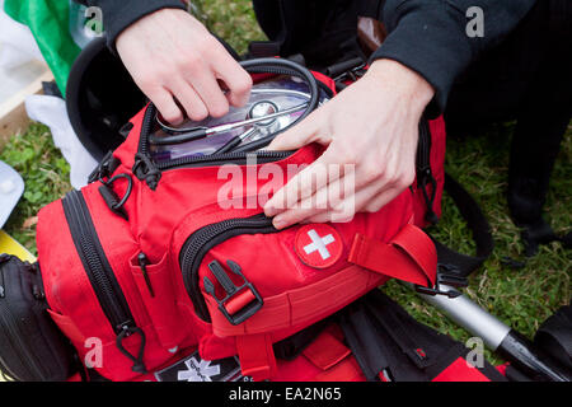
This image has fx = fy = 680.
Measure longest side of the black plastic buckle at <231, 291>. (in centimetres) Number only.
5.6
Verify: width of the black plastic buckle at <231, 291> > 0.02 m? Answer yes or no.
Yes.
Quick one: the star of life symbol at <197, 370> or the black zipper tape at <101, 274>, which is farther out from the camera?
star of life symbol
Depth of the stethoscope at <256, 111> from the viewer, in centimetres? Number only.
63.7
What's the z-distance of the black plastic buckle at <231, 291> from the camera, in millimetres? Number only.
566
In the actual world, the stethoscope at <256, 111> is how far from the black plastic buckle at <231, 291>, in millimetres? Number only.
177
